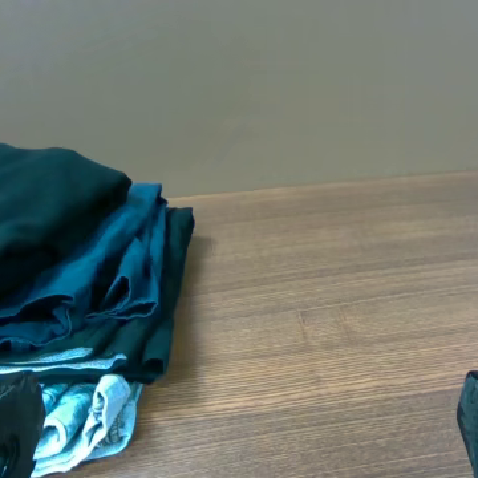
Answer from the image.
1. What's the along-axis gap between the gripper tips and the blue cloth near (x=39, y=316)?
About 15.9 cm along the axis.
2. For alignment with the blue cloth near (x=39, y=316), what lateral step should the arm take?
14.0 cm to the left.
